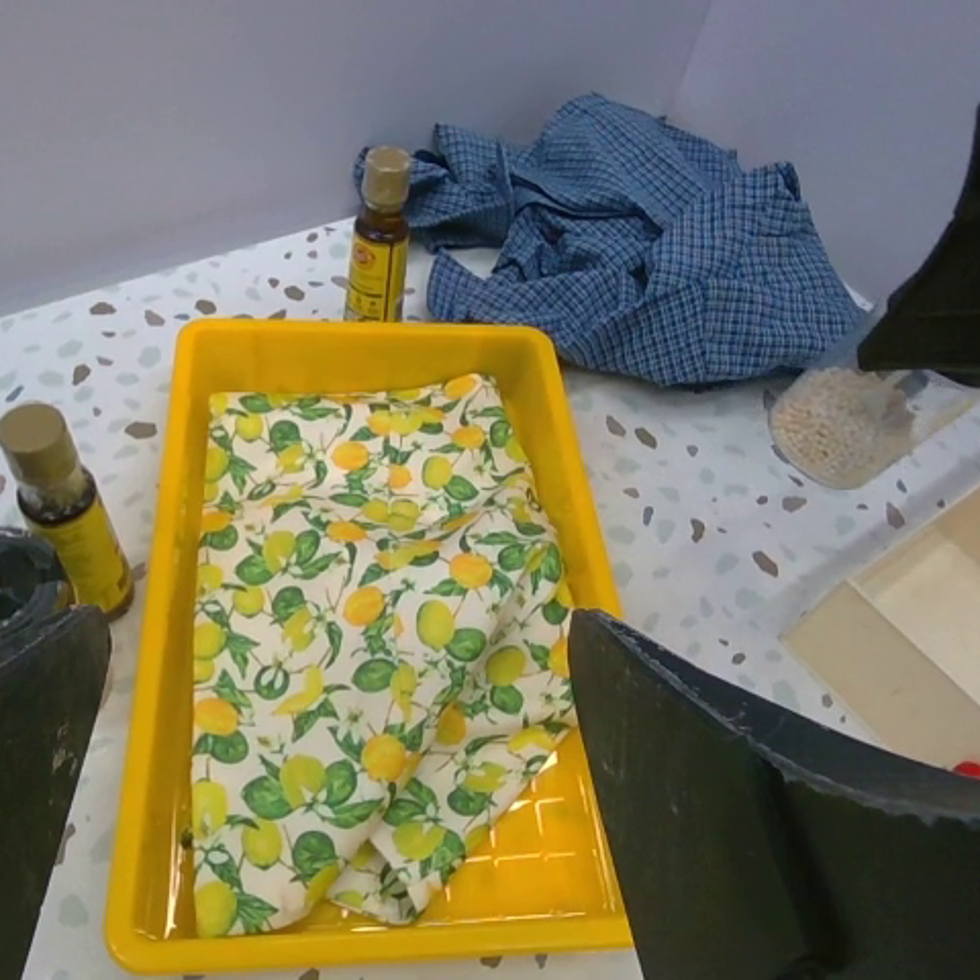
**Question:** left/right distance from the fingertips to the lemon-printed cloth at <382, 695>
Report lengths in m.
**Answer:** Right: 0.010 metres.

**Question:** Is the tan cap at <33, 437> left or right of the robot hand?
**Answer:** Left.

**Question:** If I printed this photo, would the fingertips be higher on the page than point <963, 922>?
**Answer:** Yes.

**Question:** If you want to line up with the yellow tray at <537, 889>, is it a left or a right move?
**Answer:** Right.

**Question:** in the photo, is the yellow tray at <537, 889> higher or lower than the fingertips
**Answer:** Lower.

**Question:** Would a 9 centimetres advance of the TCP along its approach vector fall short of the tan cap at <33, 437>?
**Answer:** Yes.

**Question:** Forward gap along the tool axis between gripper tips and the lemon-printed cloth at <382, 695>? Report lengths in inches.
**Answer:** 4.2 inches.

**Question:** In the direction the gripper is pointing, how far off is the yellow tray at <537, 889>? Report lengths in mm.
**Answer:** 34 millimetres.

